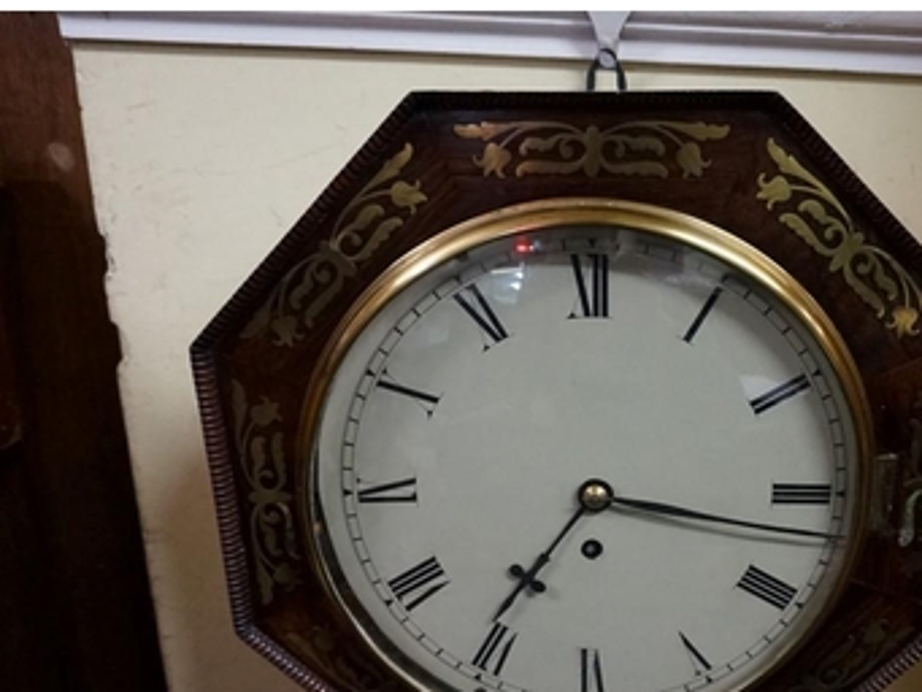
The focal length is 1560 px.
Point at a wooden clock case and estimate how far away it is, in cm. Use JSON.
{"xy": [690, 179], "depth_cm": 85.0}
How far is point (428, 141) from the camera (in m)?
0.84
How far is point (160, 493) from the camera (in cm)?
107.1
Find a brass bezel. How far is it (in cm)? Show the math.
Location: (536, 223)
Endpoints: (304, 514), (828, 320)
Size in the image = √((828 − 304)² + (514 − 320)²) = 559 px
Physical size ≈ 30.4 cm
Depth = focal length × physical size / size in the image = 1560 × 30.4 / 559 = 84.8 cm
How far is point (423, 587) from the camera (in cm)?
92.6
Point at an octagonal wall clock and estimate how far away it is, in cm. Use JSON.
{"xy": [598, 444], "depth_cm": 90.1}
